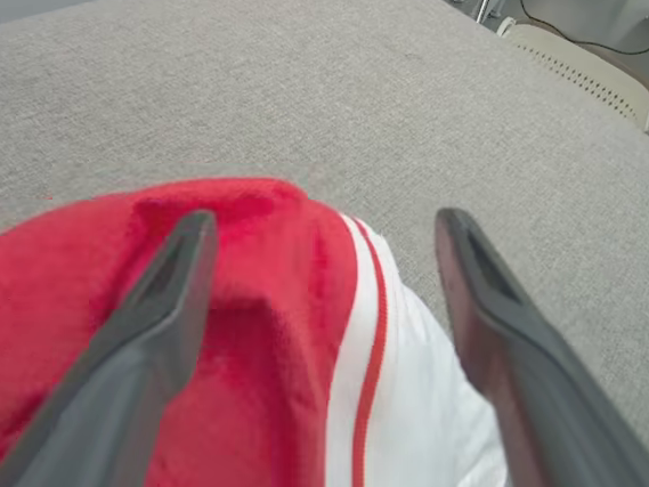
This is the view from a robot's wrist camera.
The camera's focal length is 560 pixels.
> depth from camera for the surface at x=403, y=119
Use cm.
about 34.6 cm
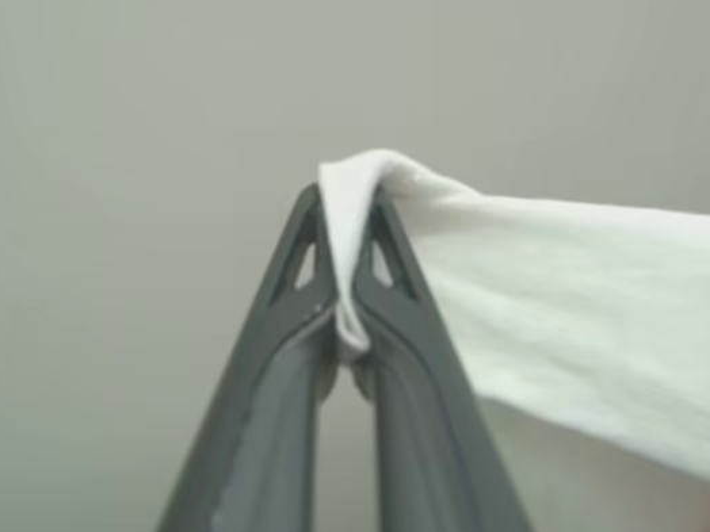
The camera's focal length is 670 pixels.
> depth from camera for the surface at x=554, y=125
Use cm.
about 59.8 cm
